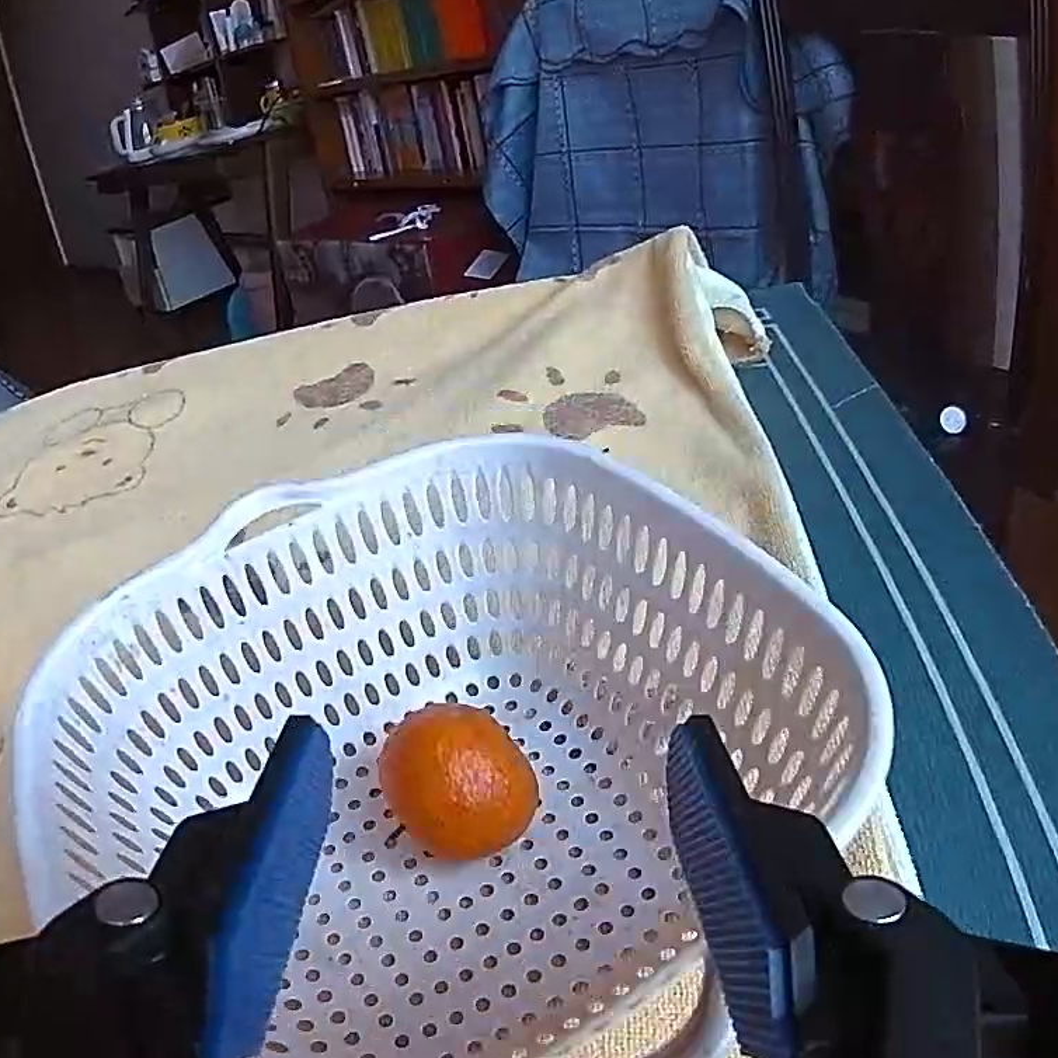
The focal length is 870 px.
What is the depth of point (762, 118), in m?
1.043
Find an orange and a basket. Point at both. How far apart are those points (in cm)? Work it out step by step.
Orange: pixel (459, 779), depth ~ 20.3 cm
Basket: pixel (166, 668), depth ~ 21.9 cm
Gap across the image ~ 8.3 cm
Depth gap = 21.9 - 20.3 = 1.6 cm
Distance = sqrt(gap across the image**2 + depth gap**2) = sqrt(8.3**2 + 1.6**2) = 8.5 cm
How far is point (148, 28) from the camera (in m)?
2.587
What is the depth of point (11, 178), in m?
4.557
